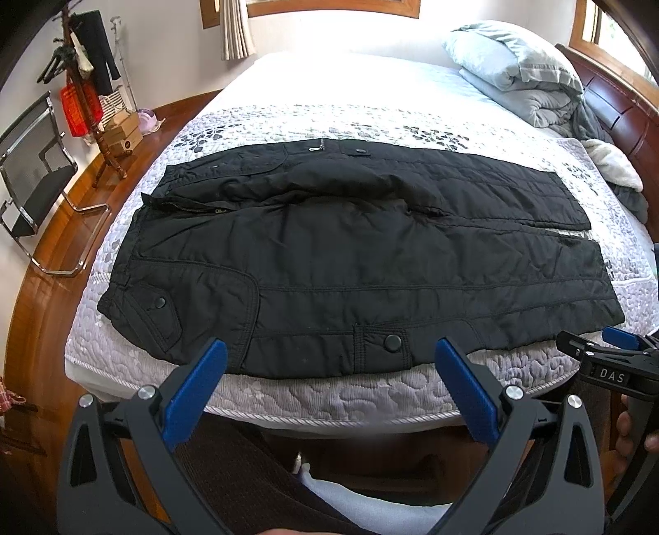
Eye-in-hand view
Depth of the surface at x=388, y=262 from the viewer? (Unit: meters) 0.291
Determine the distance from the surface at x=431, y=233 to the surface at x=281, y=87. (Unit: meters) 0.801
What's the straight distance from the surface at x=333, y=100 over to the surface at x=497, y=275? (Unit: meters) 0.669
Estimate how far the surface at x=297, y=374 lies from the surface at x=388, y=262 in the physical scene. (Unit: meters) 0.160
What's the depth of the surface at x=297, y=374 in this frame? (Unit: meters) 0.227
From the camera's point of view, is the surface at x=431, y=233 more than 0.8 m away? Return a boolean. false
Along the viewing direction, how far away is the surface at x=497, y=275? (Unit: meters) 0.294
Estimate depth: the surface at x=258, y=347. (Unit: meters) 0.235
